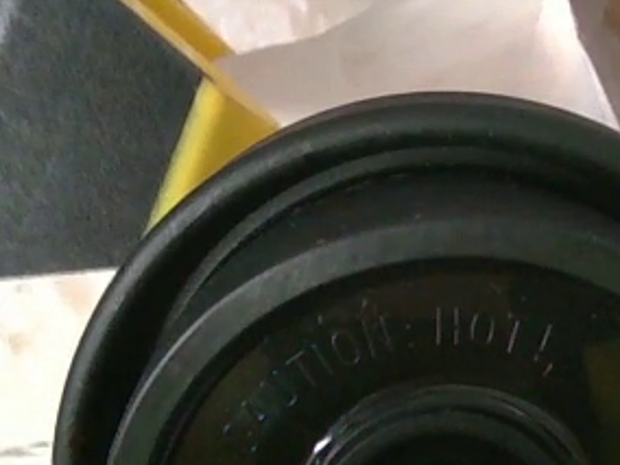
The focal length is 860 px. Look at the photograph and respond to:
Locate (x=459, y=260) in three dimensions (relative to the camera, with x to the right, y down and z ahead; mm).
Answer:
(13, 3, 76)

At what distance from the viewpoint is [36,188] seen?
147mm

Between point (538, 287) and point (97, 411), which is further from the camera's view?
point (97, 411)

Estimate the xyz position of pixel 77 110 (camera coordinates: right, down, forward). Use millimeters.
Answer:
(-36, -20, 143)

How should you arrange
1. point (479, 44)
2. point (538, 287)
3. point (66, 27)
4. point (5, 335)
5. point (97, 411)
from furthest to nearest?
point (5, 335) > point (479, 44) > point (66, 27) > point (97, 411) > point (538, 287)

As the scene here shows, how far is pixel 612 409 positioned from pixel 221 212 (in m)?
0.045

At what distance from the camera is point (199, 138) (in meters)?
0.149

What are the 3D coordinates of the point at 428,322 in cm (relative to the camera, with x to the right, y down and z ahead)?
(1.1, 0.8, 7.9)

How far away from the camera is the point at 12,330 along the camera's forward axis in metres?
0.481

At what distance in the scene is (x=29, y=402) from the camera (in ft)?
1.543

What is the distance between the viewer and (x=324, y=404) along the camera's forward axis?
0.081 metres

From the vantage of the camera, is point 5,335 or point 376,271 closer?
point 376,271

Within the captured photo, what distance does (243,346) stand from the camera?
0.080 m

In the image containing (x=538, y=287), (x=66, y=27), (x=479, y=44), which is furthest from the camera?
(x=479, y=44)

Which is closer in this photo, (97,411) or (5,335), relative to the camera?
(97,411)

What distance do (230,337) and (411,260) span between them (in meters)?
0.018

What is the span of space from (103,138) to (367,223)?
7.9 centimetres

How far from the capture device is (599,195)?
87mm

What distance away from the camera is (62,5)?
0.137 metres

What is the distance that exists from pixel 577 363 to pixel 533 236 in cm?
1.3

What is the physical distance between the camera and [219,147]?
0.152 m

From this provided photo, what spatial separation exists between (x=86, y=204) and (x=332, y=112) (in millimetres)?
70
